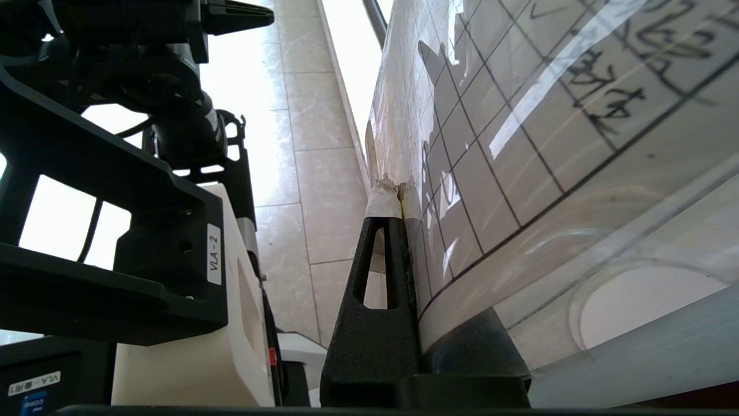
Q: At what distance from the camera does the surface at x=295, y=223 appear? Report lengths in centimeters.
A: 157.2
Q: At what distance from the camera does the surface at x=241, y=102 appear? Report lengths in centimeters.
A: 197.3
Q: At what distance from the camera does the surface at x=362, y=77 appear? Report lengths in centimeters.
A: 158.6
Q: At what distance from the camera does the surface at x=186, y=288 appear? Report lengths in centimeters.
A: 20.1
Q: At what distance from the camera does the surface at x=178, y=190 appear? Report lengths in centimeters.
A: 21.6
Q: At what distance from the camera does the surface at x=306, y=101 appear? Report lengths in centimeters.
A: 202.2
